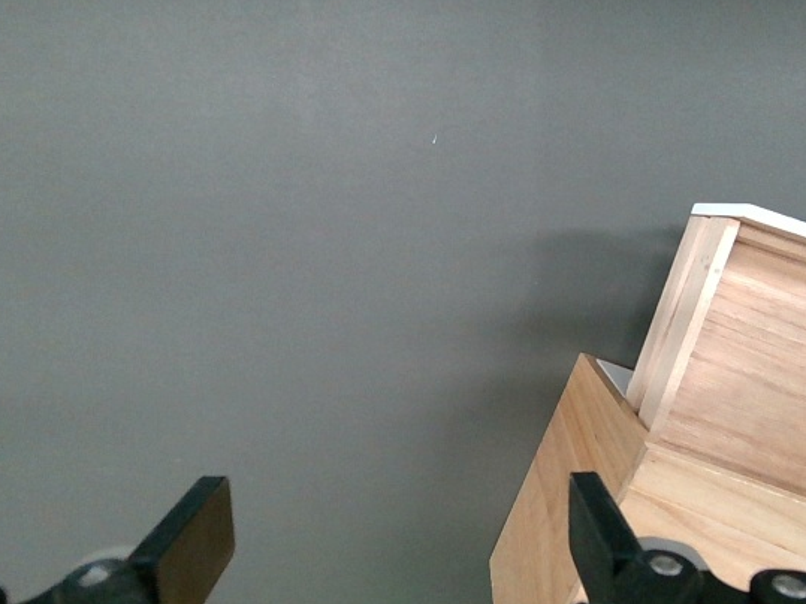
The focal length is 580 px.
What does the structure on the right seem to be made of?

Light-coloured wood

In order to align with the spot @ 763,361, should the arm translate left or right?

right

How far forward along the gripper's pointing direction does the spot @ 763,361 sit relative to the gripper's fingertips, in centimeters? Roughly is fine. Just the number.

29

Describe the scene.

A plain grey surface fills most of the view. On the right is a pale wooden structure with white panels or edges, casting a soft shadow on the grey. Two dark gripper fingers reach in from the bottom corners, with nothing held between them.

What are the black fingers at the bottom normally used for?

They are normally used to grip and hold objects.

